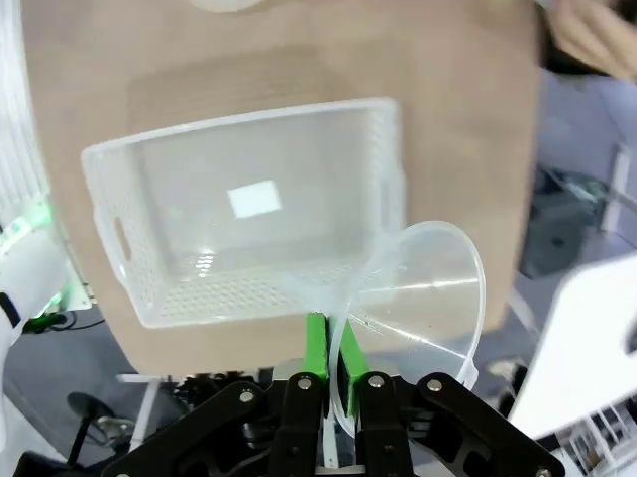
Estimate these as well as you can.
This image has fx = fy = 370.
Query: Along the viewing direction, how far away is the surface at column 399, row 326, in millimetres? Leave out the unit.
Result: 175
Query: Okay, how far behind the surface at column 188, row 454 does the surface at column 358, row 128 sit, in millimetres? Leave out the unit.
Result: 293
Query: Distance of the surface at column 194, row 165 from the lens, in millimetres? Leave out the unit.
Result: 377
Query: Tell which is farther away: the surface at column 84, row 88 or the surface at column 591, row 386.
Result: surface at column 591, row 386
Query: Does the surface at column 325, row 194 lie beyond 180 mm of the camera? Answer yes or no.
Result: Yes.
